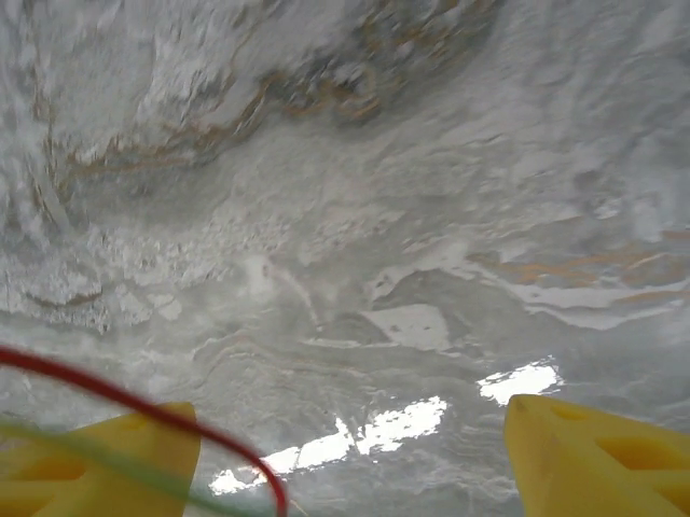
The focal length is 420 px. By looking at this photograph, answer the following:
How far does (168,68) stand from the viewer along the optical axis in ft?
0.573

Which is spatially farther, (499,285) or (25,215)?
(25,215)

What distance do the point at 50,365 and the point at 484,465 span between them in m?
0.209

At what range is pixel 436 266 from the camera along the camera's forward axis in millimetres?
171

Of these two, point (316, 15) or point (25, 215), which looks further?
point (25, 215)

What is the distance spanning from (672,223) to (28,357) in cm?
28.9

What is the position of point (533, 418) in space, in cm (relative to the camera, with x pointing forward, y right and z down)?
(8.1, 3.6, 3.1)

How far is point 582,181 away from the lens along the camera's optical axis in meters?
0.159

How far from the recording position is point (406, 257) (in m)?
0.172

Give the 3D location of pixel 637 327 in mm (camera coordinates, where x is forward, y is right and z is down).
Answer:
(163, 114, 27)

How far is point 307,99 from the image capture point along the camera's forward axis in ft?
0.554

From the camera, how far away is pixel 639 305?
16.2cm

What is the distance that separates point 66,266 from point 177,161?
2.96 inches

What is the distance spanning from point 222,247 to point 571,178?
0.144 metres

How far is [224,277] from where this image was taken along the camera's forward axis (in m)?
0.184

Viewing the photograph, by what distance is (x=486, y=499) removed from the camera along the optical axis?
7.16 inches
